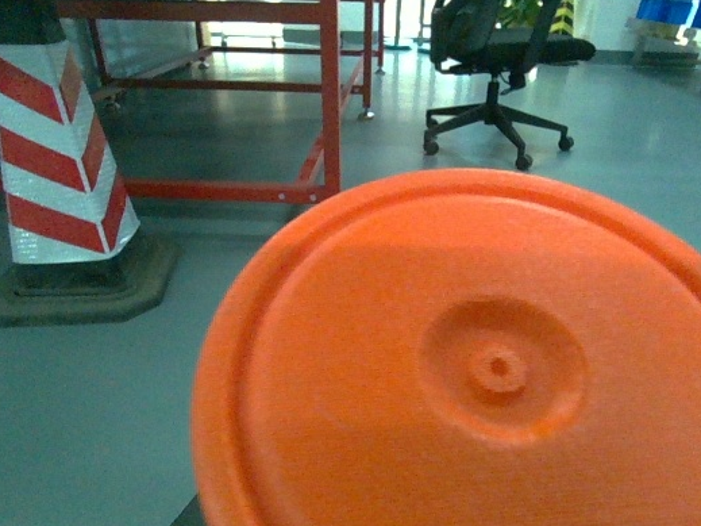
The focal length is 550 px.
Is the point at 486,152 or the point at 16,265 the nearer one? Use a full sentence.
Comparing the point at 486,152 with the point at 16,265, the nearer to the camera is the point at 16,265.
Find the depth of the point at 465,10. Roughly is fine. Use a full sentence.
From where the picture was taken, the point at 465,10 is about 193 centimetres away.
Which object, the point at 499,65 or the point at 124,292, has more distance to the camera? Use a full sentence.
Given the point at 499,65 and the point at 124,292, the farther one from the lens is the point at 499,65.
Please determine how far apart the point at 114,225 and the point at 31,61 are. Roughly is fine. Use a full sentence.
The segment joining the point at 114,225 and the point at 31,61 has a length of 34 centimetres.
